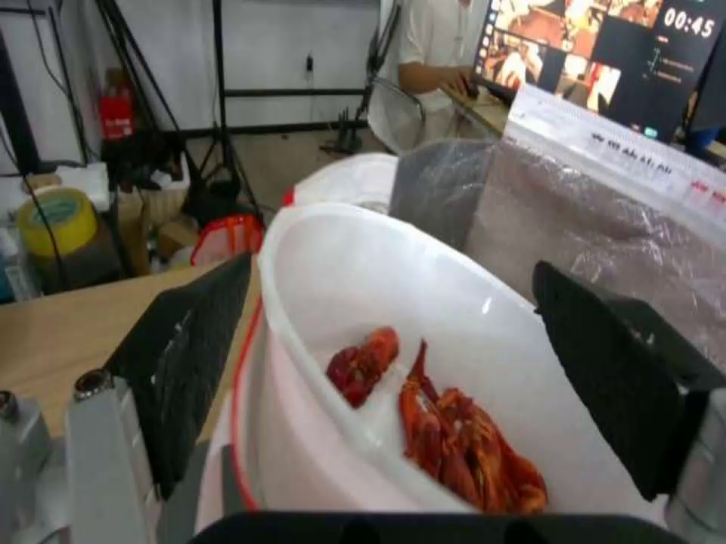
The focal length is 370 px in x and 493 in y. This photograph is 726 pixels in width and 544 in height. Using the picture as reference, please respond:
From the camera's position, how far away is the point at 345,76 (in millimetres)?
2949

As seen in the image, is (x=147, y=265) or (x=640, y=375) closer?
(x=640, y=375)

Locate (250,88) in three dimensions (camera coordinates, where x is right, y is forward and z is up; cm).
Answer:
(-80.6, 266.0, 99.7)

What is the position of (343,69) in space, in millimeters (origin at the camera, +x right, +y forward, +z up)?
(-144, 2917, 1205)

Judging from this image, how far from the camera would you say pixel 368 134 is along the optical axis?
309.2 centimetres

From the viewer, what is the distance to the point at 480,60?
46.15 inches

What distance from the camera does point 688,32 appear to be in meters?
1.01

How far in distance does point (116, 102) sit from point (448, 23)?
1.81 m

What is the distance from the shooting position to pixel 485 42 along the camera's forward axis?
3.788 ft

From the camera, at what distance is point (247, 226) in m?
1.54

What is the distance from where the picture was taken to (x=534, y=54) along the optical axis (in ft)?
3.72

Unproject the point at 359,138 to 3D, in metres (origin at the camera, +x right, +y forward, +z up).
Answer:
(-0.018, 3.012, 0.815)

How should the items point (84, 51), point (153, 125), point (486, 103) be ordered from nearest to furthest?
point (486, 103), point (84, 51), point (153, 125)

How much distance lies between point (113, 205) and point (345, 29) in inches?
87.95

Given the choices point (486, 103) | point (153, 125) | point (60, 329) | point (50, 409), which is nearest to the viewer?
point (50, 409)

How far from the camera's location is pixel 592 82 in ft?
3.68

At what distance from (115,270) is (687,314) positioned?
95.3 cm

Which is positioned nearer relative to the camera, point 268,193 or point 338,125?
point 268,193

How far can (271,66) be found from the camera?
8.719ft

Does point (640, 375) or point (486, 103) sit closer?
point (640, 375)

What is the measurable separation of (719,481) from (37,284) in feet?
3.17

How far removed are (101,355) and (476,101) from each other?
1.37m

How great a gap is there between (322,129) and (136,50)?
1.39 metres
